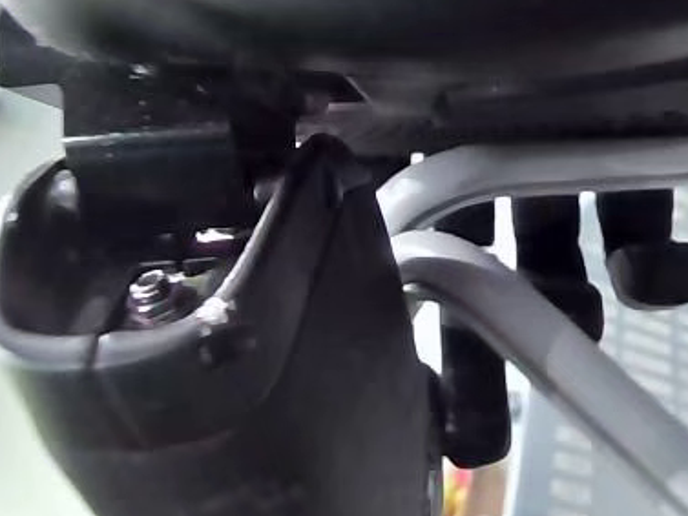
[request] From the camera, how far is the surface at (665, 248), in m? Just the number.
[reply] 0.123
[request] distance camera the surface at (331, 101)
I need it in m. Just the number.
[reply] 0.066
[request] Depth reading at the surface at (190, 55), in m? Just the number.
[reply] 0.059
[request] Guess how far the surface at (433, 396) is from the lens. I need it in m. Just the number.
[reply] 0.105
